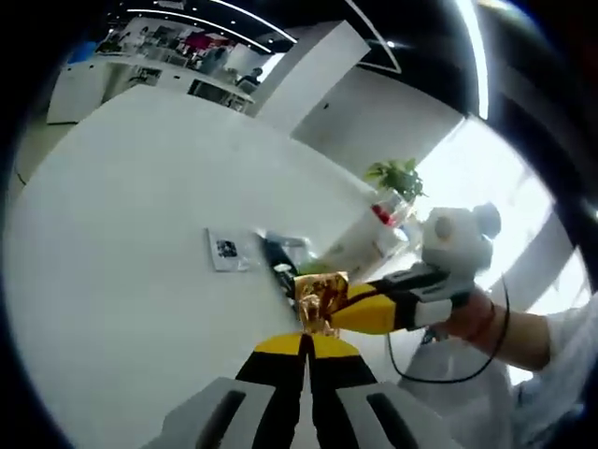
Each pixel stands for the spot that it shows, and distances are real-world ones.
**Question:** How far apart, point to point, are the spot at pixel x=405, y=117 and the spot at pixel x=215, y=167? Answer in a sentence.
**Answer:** The distance from the spot at pixel x=405, y=117 to the spot at pixel x=215, y=167 is 273.5 centimeters.

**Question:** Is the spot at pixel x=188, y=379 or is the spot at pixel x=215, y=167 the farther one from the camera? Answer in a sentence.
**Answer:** Of the two, the spot at pixel x=188, y=379 and the spot at pixel x=215, y=167, the farther is the spot at pixel x=215, y=167.

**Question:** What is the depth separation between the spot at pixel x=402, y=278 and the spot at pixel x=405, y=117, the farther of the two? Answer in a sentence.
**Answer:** With the spot at pixel x=402, y=278 set to zero depth, the spot at pixel x=405, y=117 sits at 186.4 centimeters.

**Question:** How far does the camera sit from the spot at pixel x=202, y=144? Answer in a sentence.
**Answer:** From the viewpoint of this photo, the spot at pixel x=202, y=144 is 35.5 centimeters away.

